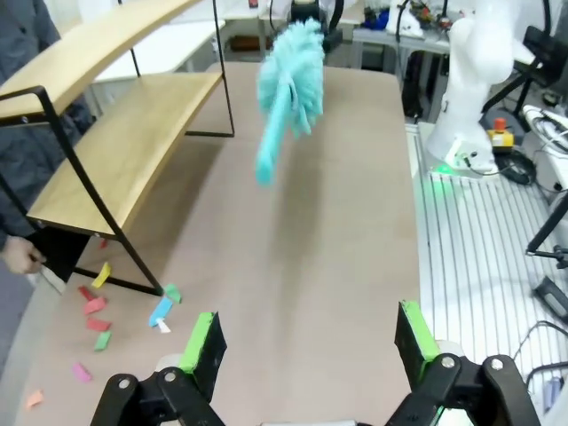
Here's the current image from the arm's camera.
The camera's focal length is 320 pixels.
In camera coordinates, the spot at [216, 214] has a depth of 57.1cm.
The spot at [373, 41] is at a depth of 161.1cm.
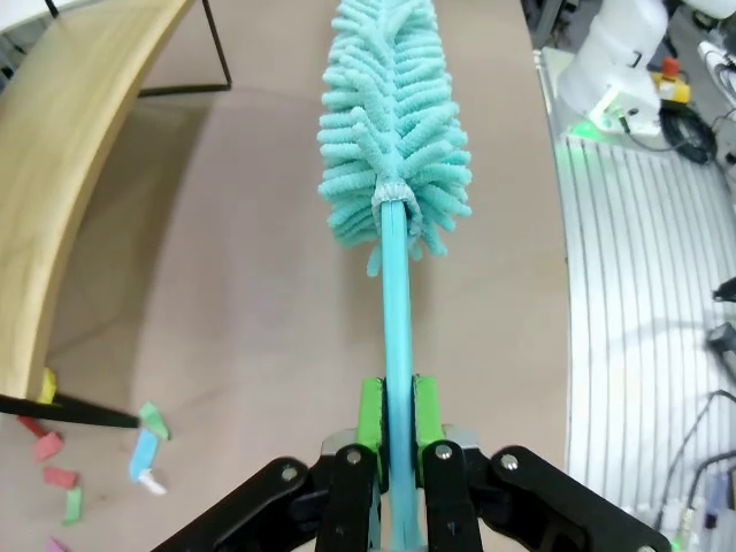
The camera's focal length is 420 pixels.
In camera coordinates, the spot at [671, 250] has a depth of 56.5cm.
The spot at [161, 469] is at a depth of 31.8cm.
